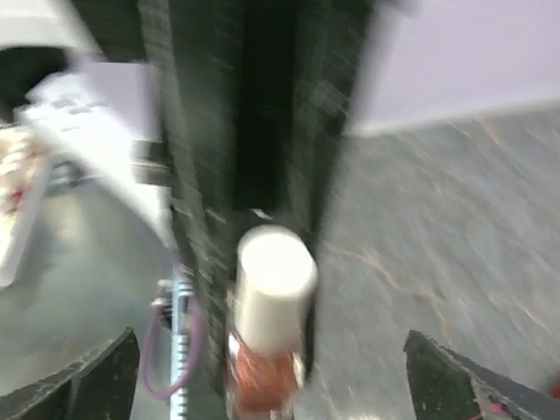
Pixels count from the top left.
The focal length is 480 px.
Operator: From this vantage point, how far off is the bottle at pixel (263, 381)? Tell me briefly.
Robot: About 131 mm from the camera.
